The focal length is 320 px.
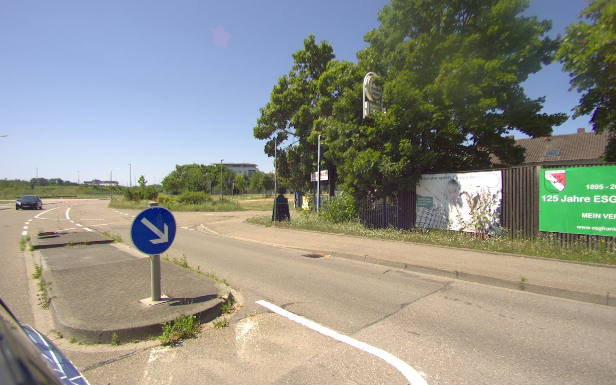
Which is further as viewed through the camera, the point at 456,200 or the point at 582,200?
the point at 456,200

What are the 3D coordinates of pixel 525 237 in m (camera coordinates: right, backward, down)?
(5.53, -7.98, 1.13)

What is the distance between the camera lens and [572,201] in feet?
24.1

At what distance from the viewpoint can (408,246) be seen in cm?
861

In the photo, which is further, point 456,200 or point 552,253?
point 456,200

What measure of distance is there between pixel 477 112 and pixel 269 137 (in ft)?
46.6

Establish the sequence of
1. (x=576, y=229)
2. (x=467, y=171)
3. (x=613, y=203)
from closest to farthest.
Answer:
1. (x=613, y=203)
2. (x=576, y=229)
3. (x=467, y=171)

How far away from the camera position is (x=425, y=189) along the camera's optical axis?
33.4 feet

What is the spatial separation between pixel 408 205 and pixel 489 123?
334 cm

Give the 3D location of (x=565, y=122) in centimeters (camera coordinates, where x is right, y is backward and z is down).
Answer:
(888, -1082, -226)

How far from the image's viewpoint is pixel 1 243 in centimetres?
1044

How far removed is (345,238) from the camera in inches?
412

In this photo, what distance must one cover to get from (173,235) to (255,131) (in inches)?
359

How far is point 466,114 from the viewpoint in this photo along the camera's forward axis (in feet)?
29.9

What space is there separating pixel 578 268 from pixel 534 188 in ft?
7.99

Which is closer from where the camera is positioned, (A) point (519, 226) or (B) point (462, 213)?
(A) point (519, 226)

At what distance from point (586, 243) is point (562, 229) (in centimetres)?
74

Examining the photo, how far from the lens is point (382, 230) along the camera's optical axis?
11637 mm

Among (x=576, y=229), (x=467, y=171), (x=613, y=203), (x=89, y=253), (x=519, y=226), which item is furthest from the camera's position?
(x=467, y=171)

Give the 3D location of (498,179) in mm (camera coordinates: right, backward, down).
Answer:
(5215, -8573, -312)

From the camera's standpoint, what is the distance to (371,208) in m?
13.6

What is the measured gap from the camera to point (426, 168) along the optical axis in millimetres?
9926

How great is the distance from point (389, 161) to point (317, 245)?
3499 mm
